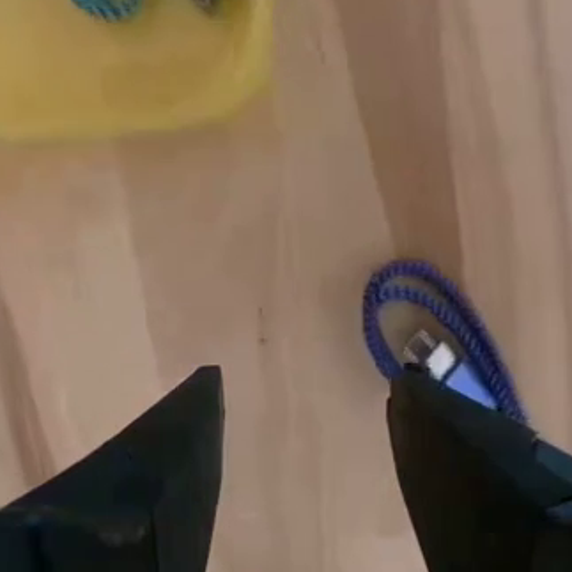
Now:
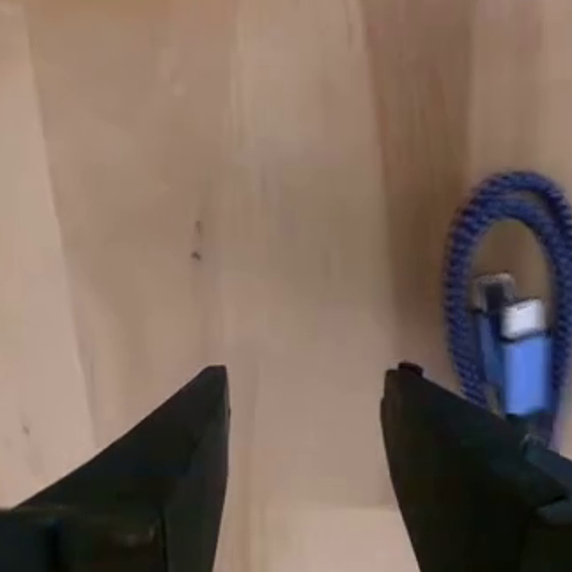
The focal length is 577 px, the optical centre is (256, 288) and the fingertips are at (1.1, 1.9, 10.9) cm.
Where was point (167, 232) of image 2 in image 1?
[238, 323]
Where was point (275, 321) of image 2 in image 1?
[328, 385]
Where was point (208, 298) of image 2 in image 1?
[274, 372]
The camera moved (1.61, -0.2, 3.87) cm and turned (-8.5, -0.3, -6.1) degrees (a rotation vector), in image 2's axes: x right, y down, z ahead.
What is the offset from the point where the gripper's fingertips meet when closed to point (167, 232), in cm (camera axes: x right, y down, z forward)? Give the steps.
Match in image 1: (238, 323)
Lens distortion: small
With the camera's turn undone = (238, 323) rotated by (8.5, 0.3, 6.1) degrees = (242, 235)
Shift in x = 242 - 167 = 75 px
Pixels from centre = 242 - 256 = -14 px
Depth = (focal length * move right - pixels from centre * move ahead) / shift = (577 * 1.61 - (-14) * 3.87) / 75 = (928.97 - (-54.18)) / 75 = 983.15 / 75 = 13.1 cm
Right of the camera = (x - centre x) * depth / focal length = (167 - 256) * 13.1 / 577 = -2.0 cm
Down from the camera = (y - centre y) * depth / focal length = (232 - 288) * 13.1 / 577 = -1.3 cm
From the fingertips = (right, down, depth) - fingertips = (-2.0, -1.3, 13.1) - (1.1, 1.9, 10.9) = (-3.1, -3.2, 2.2) cm
Between the fingers? no
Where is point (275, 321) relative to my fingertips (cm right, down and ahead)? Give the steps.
Match in image 1: (328, 385)
Lens distortion: small
With the camera's turn undone = (328, 385) rotated by (8.5, 0.3, 6.1) degrees = (324, 306)
Shift in x = 324 - 275 = 49 px
Pixels from centre = 324 - 256 = 68 px
Depth = (focal length * move right - pixels from centre * move ahead) / shift = (577 * 1.61 - 68 * 3.87) / 49 = (928.97 - 263.16) / 49 = 665.81 / 49 = 13.6 cm
Right of the camera = (x - centre x) * depth / focal length = (275 - 256) * 13.6 / 577 = 0.4 cm
Down from the camera = (y - centre y) * depth / focal length = (321 - 288) * 13.6 / 577 = 0.8 cm
From the fingertips = (right, down, depth) - fingertips = (0.4, 0.8, 13.6) - (1.1, 1.9, 10.9) = (-0.7, -1.1, 2.7) cm
Between the fingers? no
